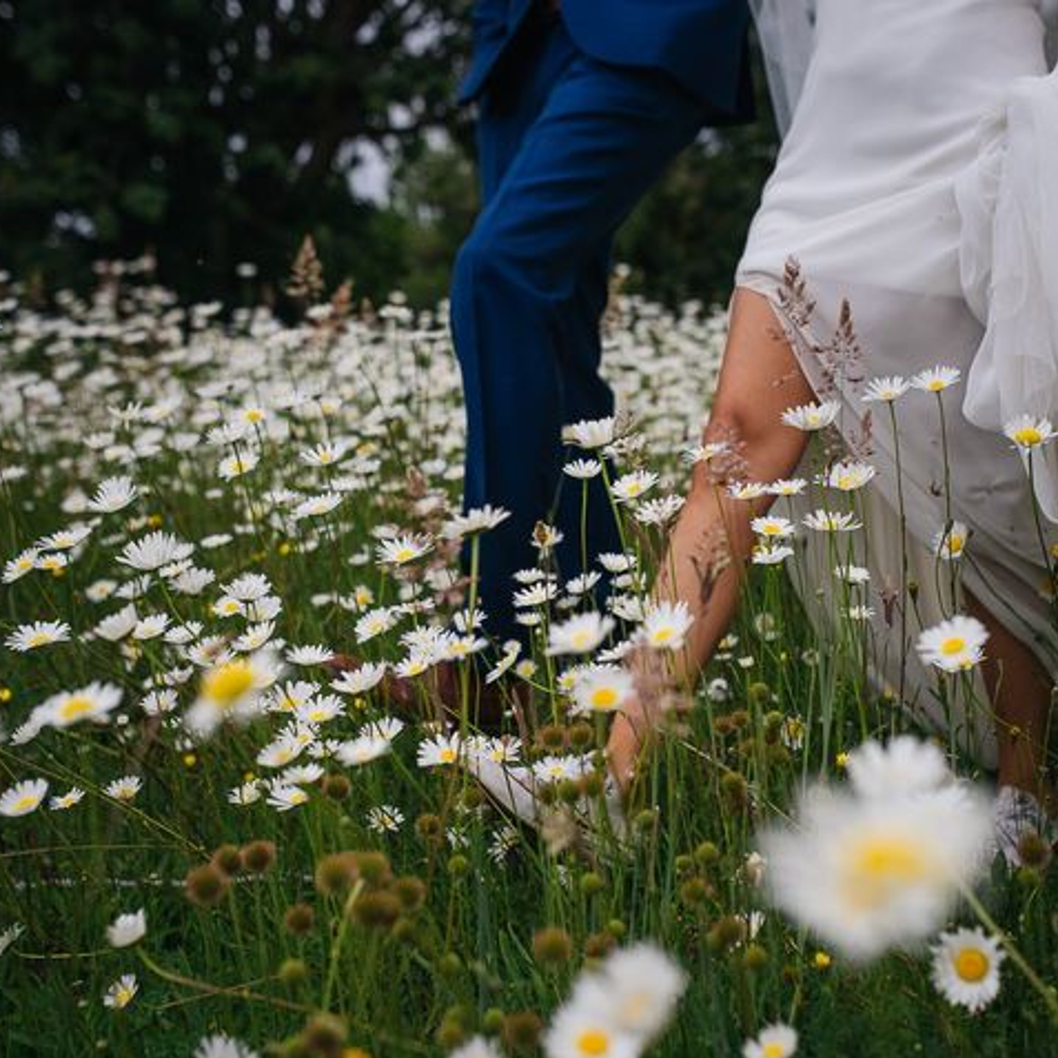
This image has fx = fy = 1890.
If I drew a straight line from the blue suit trousers at pixel <548, 287> to the white shoe at pixel <531, 806>, how long would it be in m? Reply in plain English.
I'd say 0.81 meters.

Checking: how far is the blue suit trousers at pixel <548, 287> from my camera right now in m? Reply in plain English.
Approximately 2.49 meters.

